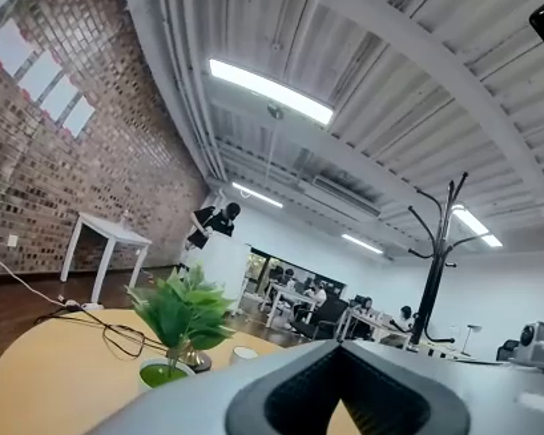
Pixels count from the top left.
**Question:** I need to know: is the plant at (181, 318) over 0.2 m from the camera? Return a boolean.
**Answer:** true

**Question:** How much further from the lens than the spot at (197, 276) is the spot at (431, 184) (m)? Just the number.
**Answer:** 2.06

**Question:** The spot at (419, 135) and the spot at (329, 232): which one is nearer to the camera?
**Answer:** spot at (419, 135)

